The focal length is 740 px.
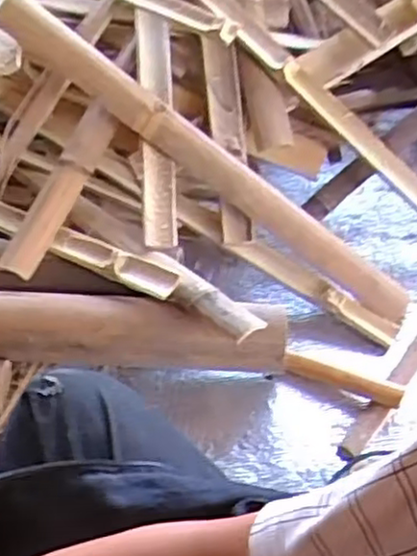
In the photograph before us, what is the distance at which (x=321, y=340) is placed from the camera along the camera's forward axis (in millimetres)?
812

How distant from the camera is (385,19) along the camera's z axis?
92.8 centimetres

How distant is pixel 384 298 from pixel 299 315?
96mm

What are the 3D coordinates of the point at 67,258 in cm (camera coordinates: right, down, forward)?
(-14.2, -1.8, 75.3)

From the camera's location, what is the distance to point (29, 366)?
29.70 inches

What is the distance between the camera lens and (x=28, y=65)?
880 mm

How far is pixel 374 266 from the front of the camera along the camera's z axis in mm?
894

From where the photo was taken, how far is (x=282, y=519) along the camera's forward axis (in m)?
0.375

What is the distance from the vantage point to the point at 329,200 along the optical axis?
93.8 cm

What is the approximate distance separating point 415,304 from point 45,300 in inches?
16.21

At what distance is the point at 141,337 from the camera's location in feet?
2.333

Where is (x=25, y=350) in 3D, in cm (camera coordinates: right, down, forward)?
(-17.9, 7.1, 71.3)

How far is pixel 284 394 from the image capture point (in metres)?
0.761

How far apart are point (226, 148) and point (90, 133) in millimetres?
147

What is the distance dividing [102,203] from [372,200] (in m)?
0.344

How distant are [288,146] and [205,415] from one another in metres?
0.324

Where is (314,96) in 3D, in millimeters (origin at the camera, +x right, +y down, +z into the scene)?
(116, -197, 911)
